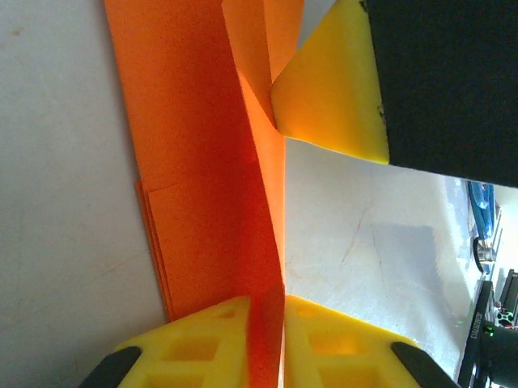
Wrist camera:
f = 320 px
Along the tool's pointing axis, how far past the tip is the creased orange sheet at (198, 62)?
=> roughly 2.7 cm
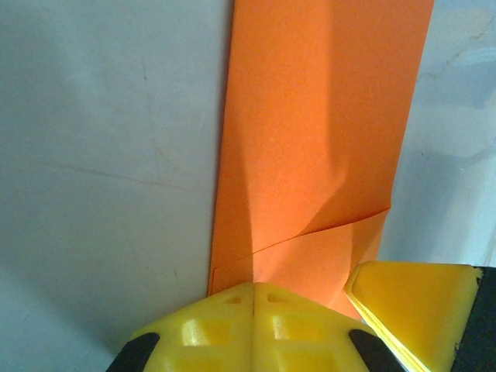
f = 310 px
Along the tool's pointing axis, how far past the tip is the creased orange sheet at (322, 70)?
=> roughly 2.4 cm
